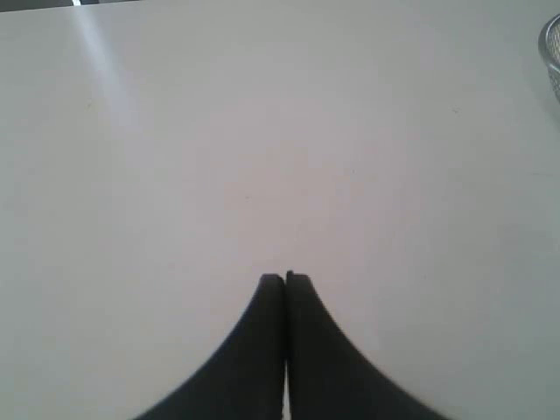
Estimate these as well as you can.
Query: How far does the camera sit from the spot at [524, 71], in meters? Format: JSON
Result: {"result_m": 0.417}
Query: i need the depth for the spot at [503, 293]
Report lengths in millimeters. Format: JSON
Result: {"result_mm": 246}
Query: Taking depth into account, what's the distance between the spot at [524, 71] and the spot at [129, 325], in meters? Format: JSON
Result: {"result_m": 0.410}
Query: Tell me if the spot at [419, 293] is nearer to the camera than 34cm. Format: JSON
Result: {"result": true}
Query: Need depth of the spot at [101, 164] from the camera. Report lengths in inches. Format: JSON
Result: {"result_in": 14.3}
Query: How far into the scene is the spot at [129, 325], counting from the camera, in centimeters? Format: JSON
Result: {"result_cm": 24.8}
